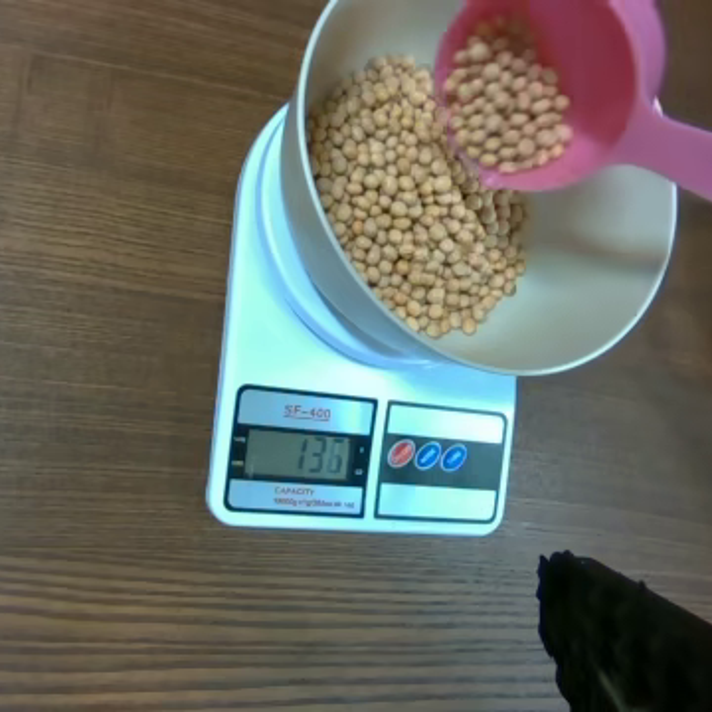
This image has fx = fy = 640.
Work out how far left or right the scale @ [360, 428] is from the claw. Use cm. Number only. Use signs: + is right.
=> 4.6
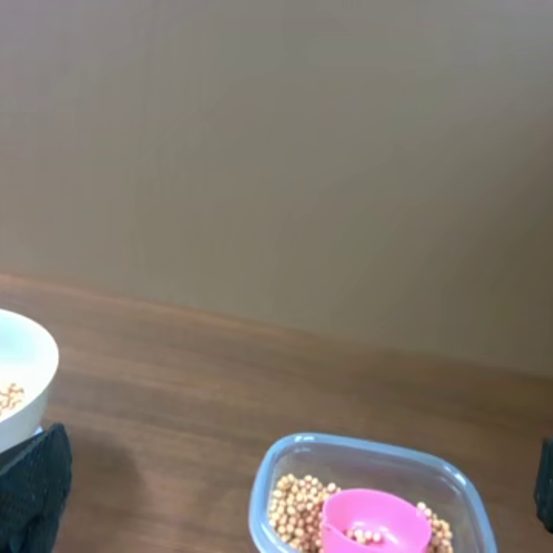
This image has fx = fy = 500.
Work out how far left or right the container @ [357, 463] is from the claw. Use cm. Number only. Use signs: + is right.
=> 3.3
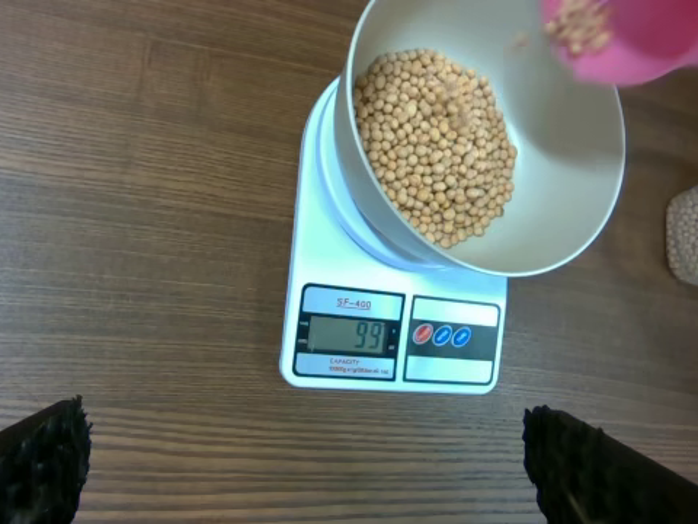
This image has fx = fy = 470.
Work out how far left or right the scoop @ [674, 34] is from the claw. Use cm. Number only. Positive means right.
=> 13.9
